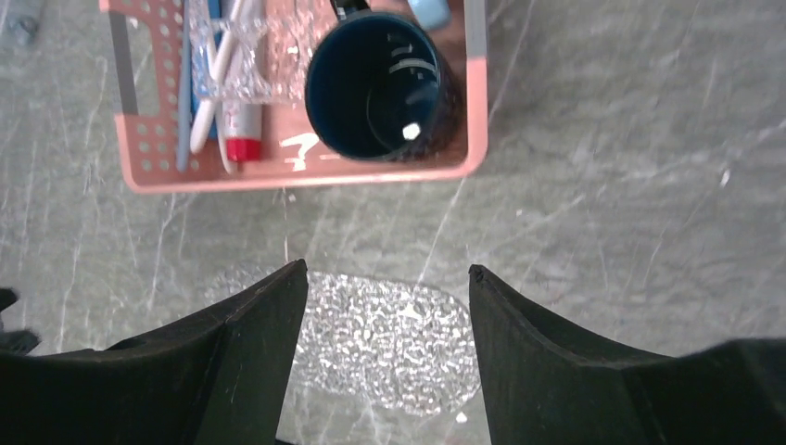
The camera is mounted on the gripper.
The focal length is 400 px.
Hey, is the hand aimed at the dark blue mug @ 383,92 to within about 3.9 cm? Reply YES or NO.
NO.

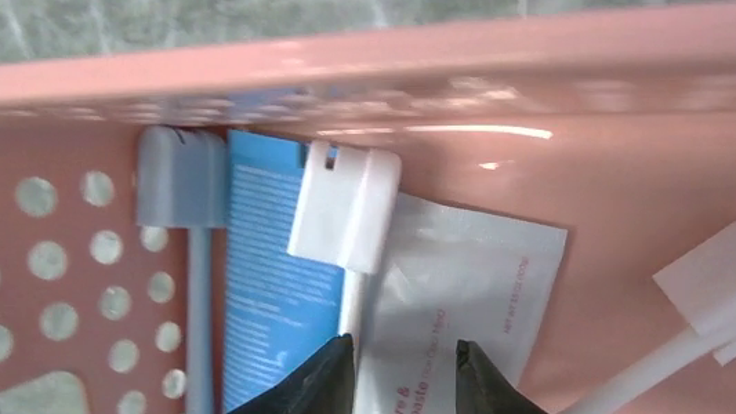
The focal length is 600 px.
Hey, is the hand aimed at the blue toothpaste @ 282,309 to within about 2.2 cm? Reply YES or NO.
NO.

